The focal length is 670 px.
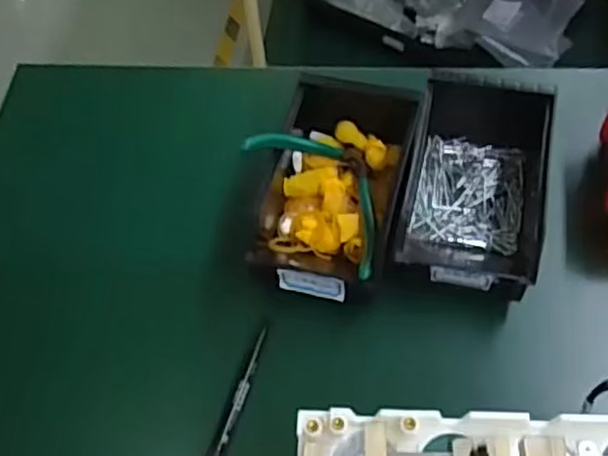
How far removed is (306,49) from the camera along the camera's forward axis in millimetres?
1893

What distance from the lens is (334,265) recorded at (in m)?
0.548

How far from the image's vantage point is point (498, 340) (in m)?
0.523

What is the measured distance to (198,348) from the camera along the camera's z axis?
24.14 inches

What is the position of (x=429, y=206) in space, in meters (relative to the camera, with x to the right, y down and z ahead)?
(0.109, -0.019, 0.579)

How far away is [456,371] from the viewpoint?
527mm

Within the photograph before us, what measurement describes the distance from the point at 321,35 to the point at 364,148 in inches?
51.68

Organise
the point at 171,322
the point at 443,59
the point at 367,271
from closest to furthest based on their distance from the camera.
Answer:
the point at 367,271, the point at 171,322, the point at 443,59

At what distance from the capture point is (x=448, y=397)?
0.525 metres

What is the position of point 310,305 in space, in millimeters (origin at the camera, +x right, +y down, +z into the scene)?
(5, 62, 534)

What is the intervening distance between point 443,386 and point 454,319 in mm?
54

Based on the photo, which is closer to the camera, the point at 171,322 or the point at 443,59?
the point at 171,322

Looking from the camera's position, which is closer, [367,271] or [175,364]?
[367,271]

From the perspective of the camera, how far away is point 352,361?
0.536 metres

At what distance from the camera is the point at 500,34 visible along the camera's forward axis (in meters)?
1.523

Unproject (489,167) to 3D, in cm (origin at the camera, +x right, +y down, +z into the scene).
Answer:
(16.4, -5.4, 59.3)

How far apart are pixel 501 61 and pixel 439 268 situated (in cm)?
117.9

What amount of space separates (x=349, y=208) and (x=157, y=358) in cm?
22.3

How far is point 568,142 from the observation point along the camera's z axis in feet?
1.974

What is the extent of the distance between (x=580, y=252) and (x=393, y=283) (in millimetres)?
167

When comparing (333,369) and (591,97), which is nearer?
(333,369)

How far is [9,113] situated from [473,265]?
46.3 centimetres

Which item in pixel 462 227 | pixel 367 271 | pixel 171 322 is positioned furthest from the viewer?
pixel 171 322
